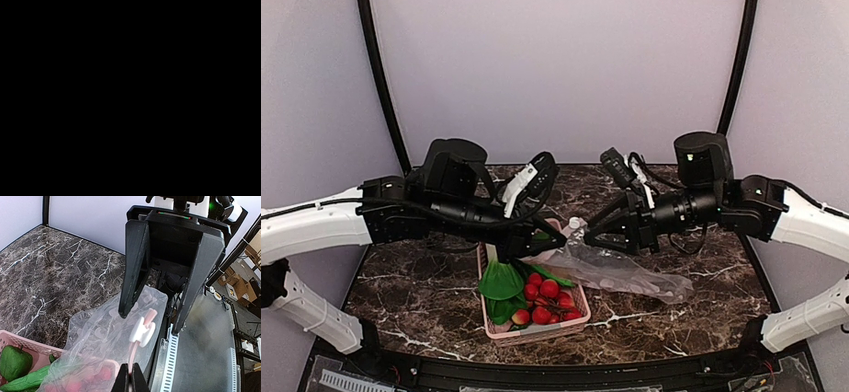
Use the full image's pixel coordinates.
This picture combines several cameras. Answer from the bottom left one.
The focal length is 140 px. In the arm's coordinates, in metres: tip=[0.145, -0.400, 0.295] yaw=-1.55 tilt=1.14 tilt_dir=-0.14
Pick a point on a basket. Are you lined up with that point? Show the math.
Basket: pixel (24, 339)
Going straight down, the gripper lands at: (97, 381)
Gap right in the image ≈ -0.169 m
Gap up in the image ≈ 0.058 m
Image right, in the arm's axes = (cos(yaw), sin(yaw)) = (cos(-1.55), sin(-1.55)) = (0.021, -1.000)
Image up, in the arm's axes = (-sin(yaw), cos(yaw)) = (1.000, 0.021)
Move = gap right × image right + gap up × image up = -0.169 × (0.021, -1.000) + 0.058 × (1.000, 0.021) = (0.054, 0.170) m
New position = tip + move = (0.145, -0.400) + (0.054, 0.170) = (0.199, -0.230) m
Distance to move = √(0.054² + 0.170²) = 0.178 m
Lined up (within 0.02 m)? 0.178 ≥ 0.02, so no
